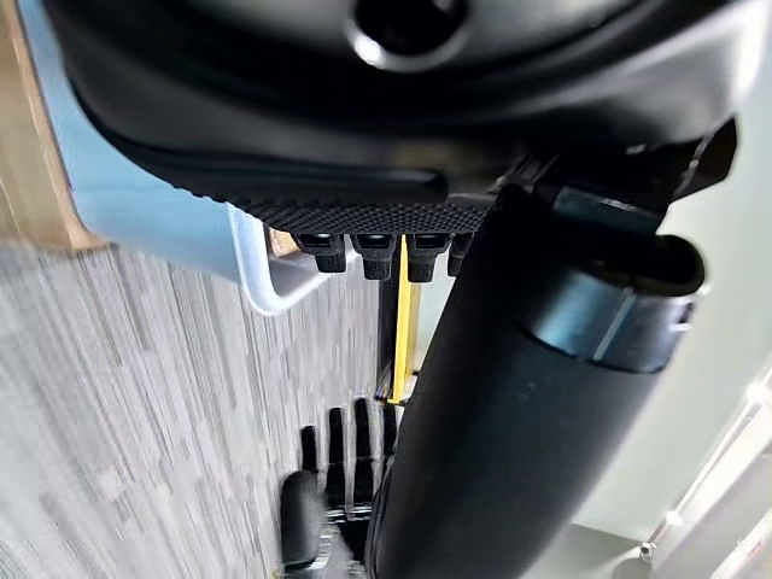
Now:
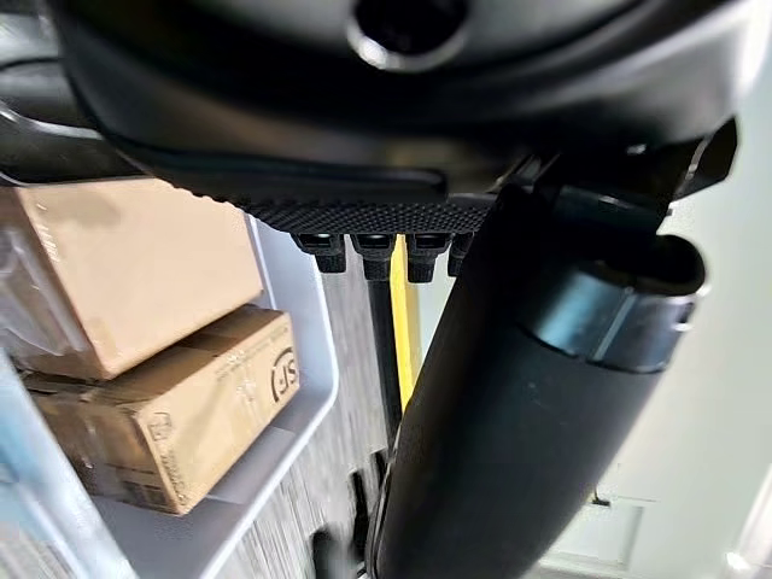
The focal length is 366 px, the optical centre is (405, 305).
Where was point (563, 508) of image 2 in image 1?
on the gripper
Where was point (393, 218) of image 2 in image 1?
on the gripper
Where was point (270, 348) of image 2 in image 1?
hidden
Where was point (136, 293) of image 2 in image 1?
hidden
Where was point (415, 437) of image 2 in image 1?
on the gripper
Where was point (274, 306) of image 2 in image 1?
hidden
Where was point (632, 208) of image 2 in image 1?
on the gripper
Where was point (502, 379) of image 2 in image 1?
on the gripper
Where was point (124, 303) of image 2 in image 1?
hidden
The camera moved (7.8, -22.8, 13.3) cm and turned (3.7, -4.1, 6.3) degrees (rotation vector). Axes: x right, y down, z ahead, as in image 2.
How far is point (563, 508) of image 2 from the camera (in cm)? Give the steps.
Same point in image 1: it moves with the camera, so can't triangulate
Depth by eye ≈ 7.5 cm
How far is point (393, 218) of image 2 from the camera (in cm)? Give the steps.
Same point in image 1: it moves with the camera, so can't triangulate
Depth by eye ≈ 9.5 cm
